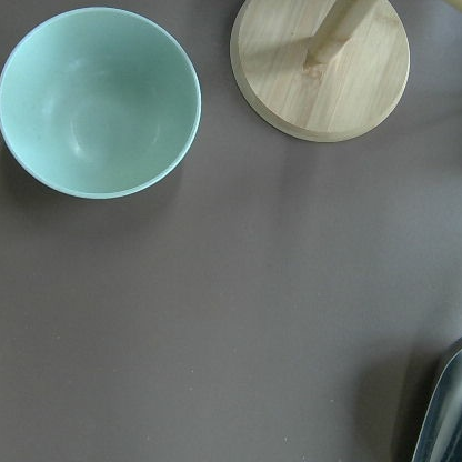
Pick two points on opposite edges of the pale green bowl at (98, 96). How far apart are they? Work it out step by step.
Actual span: about 13.3 cm
Edges: (98, 8), (98, 198)
Apparent span = 198 - 8 = 190 px
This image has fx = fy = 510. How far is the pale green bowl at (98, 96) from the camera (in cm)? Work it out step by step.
Distance from the camera = focal length * actual span / apparent span = 510 * 13.3 / 190 = 35.7 cm
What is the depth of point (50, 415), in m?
0.359
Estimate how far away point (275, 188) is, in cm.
40.6
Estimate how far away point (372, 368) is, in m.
0.389
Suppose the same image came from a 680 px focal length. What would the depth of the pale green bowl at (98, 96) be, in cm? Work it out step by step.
Distance from the camera = focal length * actual span / apparent span = 680 * 13.3 / 190 = 47.6 cm
